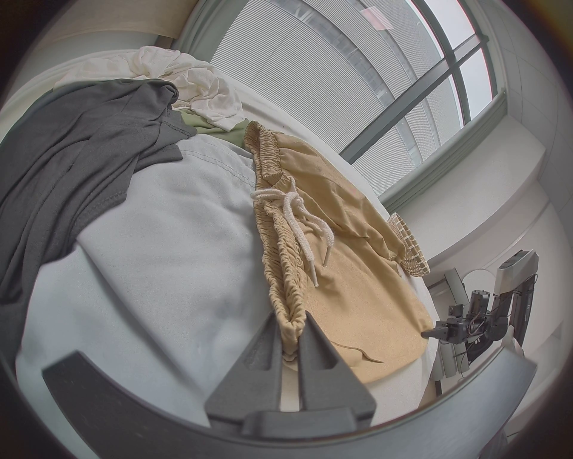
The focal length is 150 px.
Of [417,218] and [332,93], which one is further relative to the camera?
[417,218]

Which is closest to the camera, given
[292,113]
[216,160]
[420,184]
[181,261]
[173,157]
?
[181,261]

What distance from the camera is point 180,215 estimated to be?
0.085m

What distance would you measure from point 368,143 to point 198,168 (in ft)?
4.921

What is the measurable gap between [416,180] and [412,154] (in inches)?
12.14

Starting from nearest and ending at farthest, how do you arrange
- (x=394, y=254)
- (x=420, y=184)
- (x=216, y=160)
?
(x=216, y=160) < (x=394, y=254) < (x=420, y=184)

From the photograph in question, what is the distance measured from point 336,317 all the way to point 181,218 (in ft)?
0.531

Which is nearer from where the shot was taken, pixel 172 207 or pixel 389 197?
pixel 172 207

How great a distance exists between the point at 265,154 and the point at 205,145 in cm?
8.7

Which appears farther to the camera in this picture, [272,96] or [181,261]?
[272,96]

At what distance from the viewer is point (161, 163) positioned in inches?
3.39

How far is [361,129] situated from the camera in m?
1.167

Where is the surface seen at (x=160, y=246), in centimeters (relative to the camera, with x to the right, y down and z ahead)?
(-6.6, 0.9, 6.7)

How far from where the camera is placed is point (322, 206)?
218mm

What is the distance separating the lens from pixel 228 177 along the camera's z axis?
13.6cm

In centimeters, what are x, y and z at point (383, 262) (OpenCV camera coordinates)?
(19.4, 6.5, 27.4)

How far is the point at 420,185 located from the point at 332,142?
3.998 feet

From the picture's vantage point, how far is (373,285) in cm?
22.7

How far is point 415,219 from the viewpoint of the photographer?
1571mm

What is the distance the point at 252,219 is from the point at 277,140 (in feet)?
0.471

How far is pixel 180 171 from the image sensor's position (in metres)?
0.096

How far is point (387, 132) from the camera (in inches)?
42.76

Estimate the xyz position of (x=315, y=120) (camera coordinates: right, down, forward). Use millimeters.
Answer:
(231, -866, 1058)
